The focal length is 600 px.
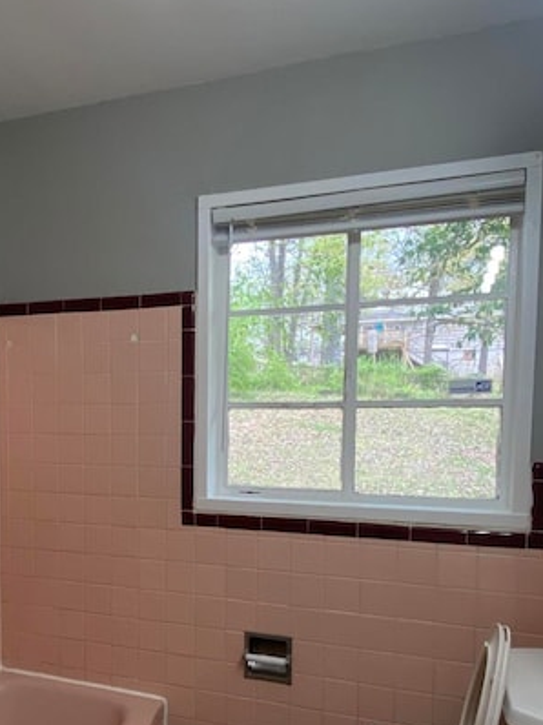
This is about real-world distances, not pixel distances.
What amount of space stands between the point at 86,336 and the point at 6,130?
0.86 m

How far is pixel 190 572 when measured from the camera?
2.00m

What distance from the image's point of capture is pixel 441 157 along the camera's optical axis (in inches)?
78.7

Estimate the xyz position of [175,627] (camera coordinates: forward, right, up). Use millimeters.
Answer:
(1980, -350, -963)

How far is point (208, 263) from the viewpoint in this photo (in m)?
2.12

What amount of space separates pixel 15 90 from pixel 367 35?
117 centimetres

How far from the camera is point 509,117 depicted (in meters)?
1.96

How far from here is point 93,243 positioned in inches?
87.2

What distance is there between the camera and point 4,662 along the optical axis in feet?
6.97

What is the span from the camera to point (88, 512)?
211 centimetres

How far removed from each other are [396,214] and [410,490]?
0.89m

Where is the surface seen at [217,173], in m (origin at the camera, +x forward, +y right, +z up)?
(2.14, -0.21, 0.61)

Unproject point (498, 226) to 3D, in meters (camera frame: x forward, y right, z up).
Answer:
(2.01, 0.66, 0.38)

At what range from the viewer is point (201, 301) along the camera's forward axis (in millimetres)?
2096

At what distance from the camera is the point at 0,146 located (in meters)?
2.34

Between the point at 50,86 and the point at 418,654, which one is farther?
the point at 50,86

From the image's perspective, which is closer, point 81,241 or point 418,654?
point 418,654

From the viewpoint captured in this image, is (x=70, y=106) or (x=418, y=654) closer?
(x=418, y=654)

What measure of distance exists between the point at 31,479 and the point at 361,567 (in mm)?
1272

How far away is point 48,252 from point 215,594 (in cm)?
141

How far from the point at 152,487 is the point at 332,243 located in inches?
41.1
